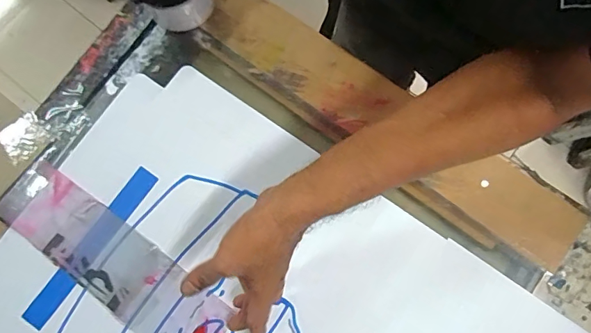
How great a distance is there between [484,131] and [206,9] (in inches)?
13.87

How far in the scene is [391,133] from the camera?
358 mm

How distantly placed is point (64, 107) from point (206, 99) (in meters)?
0.16

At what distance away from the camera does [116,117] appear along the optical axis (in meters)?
0.53

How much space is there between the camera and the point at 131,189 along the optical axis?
1.666ft

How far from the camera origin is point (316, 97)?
0.52 meters

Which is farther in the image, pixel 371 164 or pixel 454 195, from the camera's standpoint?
pixel 454 195

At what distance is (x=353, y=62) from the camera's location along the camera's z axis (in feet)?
1.72

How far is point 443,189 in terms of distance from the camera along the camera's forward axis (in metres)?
0.48

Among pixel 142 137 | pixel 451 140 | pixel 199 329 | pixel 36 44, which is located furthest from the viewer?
pixel 36 44

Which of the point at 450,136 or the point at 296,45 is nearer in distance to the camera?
the point at 450,136

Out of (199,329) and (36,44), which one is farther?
(36,44)

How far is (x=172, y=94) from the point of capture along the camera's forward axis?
53.3 cm

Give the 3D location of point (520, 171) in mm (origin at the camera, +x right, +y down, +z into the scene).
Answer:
(254, 6, 491)

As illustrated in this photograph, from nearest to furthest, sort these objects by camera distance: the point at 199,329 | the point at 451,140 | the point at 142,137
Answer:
the point at 451,140
the point at 199,329
the point at 142,137

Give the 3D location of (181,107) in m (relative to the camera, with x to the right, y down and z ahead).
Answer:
(-0.132, -0.068, 0.529)

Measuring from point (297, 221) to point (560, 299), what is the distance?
12.25 inches

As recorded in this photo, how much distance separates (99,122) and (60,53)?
1289 mm

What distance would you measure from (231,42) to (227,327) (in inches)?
12.92

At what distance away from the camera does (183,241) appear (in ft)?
1.60

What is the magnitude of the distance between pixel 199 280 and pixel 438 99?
247mm

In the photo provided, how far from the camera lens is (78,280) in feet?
1.58

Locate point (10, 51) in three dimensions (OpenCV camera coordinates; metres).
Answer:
(-0.893, -0.358, 1.464)
